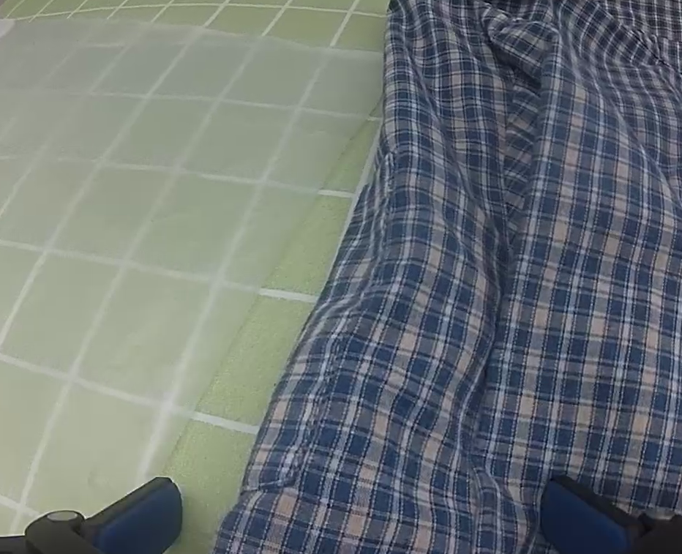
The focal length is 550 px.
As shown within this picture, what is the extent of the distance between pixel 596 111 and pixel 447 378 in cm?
12.6

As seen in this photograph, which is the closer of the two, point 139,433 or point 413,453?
point 413,453

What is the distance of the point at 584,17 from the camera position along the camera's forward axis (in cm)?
24.4

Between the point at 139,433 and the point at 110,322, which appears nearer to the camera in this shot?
the point at 139,433

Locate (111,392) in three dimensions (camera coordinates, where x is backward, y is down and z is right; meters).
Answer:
(-0.160, 0.035, -0.073)

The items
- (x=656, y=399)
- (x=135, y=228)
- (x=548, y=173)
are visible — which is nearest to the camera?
(x=656, y=399)

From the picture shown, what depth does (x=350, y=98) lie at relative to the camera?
9.22 inches

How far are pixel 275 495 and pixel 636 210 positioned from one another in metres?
0.148

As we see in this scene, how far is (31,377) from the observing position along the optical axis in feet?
0.536

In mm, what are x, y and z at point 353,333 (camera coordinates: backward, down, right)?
(-145, 15, 3)

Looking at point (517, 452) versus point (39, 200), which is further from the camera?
point (39, 200)

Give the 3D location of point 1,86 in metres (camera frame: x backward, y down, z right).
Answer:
(-0.263, -0.119, -0.199)

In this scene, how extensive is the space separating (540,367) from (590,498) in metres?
0.043

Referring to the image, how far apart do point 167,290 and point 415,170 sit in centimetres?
9.1

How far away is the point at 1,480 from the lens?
143 mm

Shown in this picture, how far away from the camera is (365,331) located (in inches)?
5.68

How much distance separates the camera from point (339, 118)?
22.6 centimetres

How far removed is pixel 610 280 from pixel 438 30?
0.133m

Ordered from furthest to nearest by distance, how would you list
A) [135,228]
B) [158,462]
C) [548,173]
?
1. [135,228]
2. [548,173]
3. [158,462]

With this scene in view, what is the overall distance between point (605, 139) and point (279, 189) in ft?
0.406

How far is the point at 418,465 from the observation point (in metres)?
0.127

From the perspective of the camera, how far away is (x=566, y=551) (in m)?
0.105

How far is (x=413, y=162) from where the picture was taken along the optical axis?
171mm
